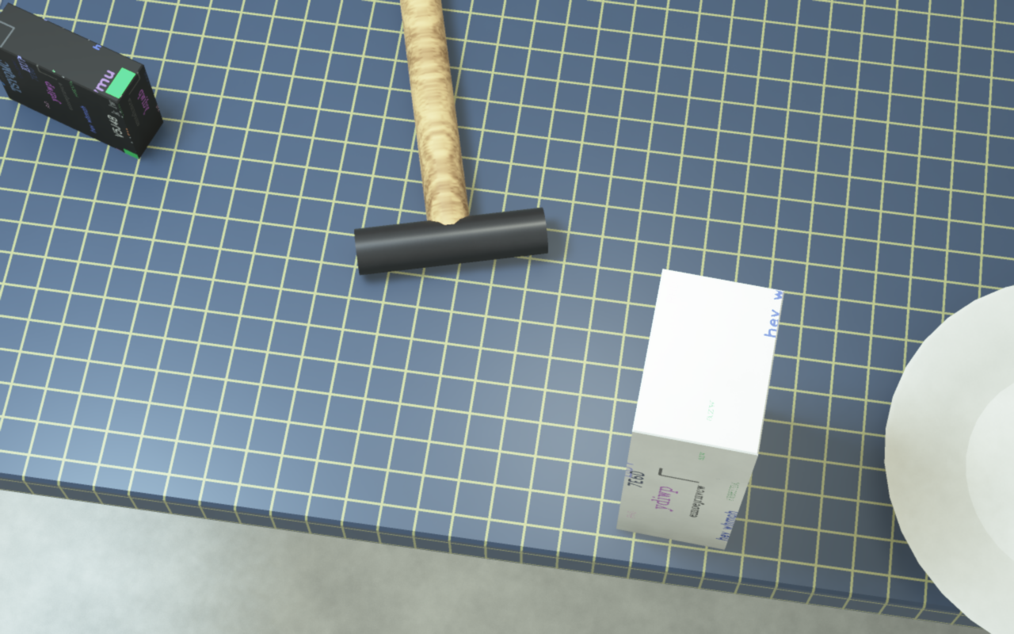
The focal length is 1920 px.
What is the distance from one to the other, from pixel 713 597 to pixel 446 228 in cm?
74.5

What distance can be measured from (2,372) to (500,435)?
287 mm

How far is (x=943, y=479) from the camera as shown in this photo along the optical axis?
1.06 m

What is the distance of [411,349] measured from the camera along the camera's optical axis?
1.10 m

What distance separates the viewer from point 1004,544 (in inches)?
41.44

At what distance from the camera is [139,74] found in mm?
1101

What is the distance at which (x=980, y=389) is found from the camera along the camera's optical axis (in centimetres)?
108.5

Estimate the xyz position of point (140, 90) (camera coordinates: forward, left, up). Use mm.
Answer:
(1111, 212, 131)

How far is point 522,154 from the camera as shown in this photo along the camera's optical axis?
45.39 inches

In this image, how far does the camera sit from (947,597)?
102.3 cm

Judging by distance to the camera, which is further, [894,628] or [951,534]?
[894,628]

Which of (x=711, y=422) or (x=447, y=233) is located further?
(x=447, y=233)

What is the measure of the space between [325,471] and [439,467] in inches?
2.51

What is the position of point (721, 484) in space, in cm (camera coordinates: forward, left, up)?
(95.9, -10.7, -8.3)

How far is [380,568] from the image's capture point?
1758mm

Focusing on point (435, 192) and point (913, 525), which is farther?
point (435, 192)

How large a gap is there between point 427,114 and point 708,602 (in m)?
0.75
